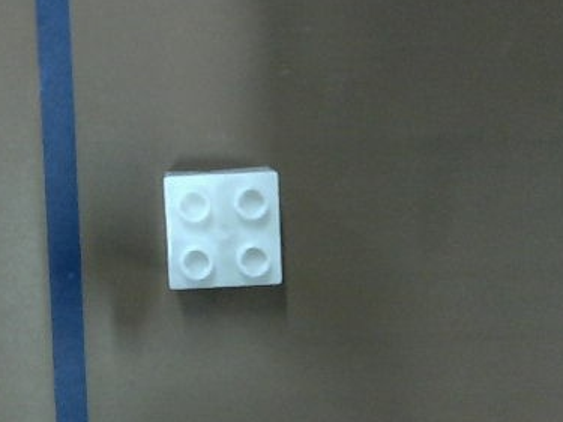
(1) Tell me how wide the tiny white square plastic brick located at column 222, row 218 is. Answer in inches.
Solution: 1.2 inches
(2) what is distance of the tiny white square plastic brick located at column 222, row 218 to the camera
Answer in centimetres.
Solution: 18.8 centimetres
